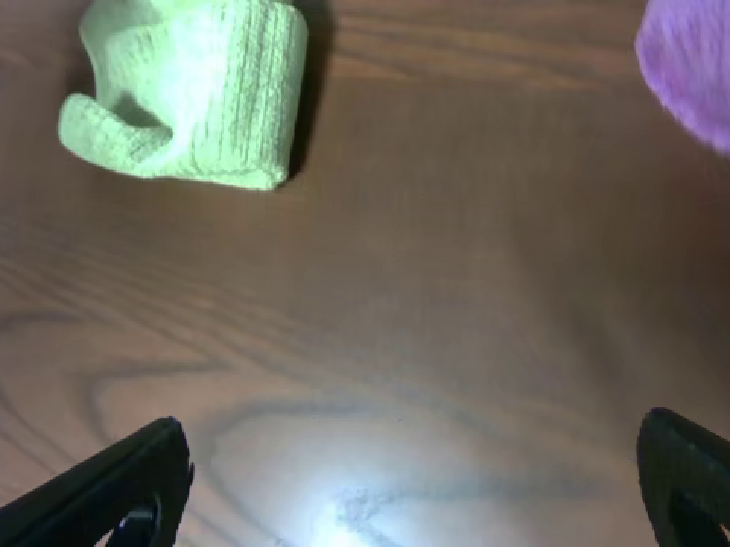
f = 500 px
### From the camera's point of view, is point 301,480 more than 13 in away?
no

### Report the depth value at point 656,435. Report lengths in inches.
3.3 in

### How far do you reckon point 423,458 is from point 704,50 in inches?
7.8 in

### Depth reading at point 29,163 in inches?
15.2 in

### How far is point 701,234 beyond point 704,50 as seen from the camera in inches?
1.2 in

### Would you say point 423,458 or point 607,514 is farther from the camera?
point 423,458

